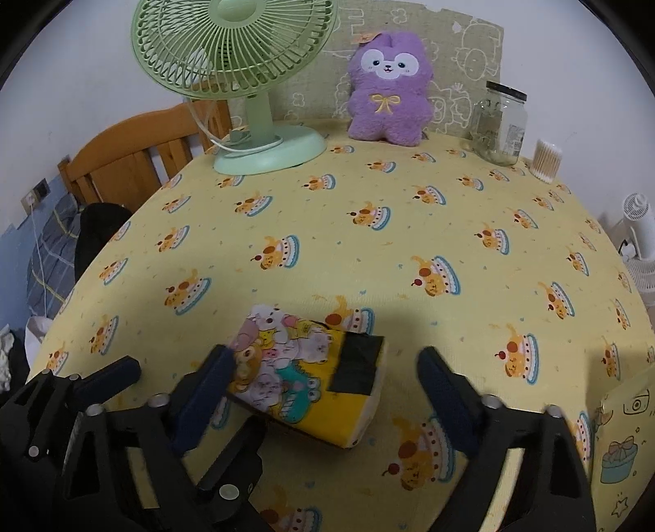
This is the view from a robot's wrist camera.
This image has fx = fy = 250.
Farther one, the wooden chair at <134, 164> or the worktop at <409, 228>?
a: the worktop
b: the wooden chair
b
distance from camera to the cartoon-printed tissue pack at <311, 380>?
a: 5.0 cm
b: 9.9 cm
b
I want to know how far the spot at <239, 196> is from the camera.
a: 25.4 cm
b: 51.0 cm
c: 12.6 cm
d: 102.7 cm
a
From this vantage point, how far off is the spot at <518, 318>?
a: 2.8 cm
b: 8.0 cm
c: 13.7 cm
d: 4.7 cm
c
